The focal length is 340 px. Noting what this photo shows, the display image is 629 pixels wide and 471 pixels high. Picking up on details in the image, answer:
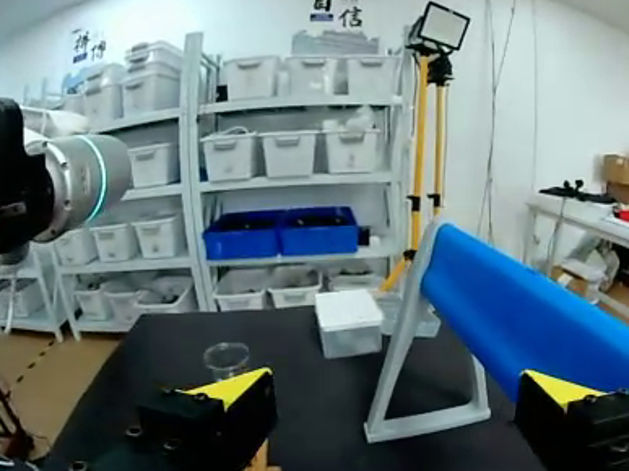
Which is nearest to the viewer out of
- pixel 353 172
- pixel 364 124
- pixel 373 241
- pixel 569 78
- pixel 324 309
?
pixel 324 309

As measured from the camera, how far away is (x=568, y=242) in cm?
245.0

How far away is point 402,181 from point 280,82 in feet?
3.001

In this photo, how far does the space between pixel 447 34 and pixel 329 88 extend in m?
0.678

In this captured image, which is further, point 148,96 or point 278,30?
point 278,30

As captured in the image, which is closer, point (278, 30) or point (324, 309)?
point (324, 309)

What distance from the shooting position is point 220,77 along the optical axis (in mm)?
2066

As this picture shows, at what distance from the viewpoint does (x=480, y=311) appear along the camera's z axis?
0.202 m

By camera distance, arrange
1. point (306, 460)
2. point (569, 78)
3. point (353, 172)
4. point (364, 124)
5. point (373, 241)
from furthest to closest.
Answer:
point (569, 78) > point (373, 241) > point (353, 172) > point (364, 124) > point (306, 460)

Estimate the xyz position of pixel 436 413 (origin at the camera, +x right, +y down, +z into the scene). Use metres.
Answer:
(0.145, 0.227, 0.373)

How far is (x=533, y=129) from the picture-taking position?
225.1 centimetres

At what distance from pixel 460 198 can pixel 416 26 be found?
1.387 metres

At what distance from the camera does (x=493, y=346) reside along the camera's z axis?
0.178 metres

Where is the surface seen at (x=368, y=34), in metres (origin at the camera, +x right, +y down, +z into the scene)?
(0.294, -1.405, 2.090)

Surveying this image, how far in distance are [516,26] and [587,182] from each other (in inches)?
61.71

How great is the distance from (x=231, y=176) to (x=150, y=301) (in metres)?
0.927

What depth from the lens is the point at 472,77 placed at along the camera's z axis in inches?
85.04

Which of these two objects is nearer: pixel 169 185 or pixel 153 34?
pixel 169 185

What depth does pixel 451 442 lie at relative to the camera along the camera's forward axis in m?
0.334

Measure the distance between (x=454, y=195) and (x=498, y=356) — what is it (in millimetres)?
2408

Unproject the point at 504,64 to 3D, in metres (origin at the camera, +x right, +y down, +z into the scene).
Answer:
(1.383, -1.381, 2.128)

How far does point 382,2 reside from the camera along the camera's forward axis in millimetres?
2027

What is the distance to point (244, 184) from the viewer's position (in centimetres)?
176.5
